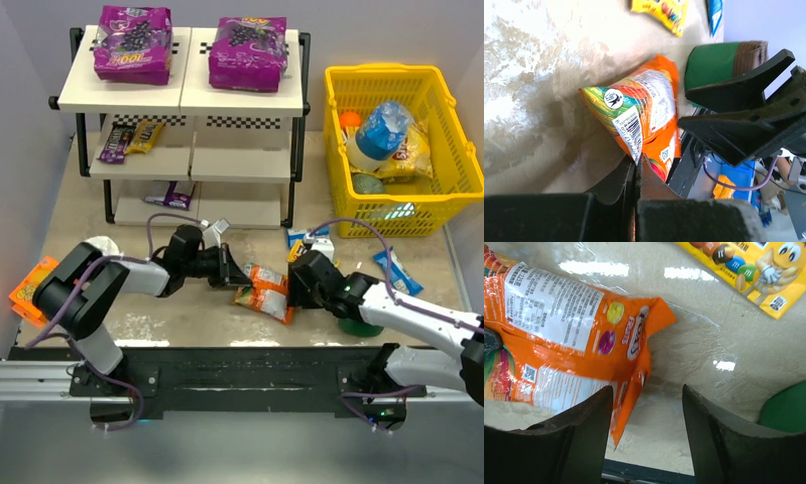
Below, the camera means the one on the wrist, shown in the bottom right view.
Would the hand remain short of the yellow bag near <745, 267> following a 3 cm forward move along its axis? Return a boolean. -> True
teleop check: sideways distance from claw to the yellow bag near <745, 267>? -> 6.7 cm right.
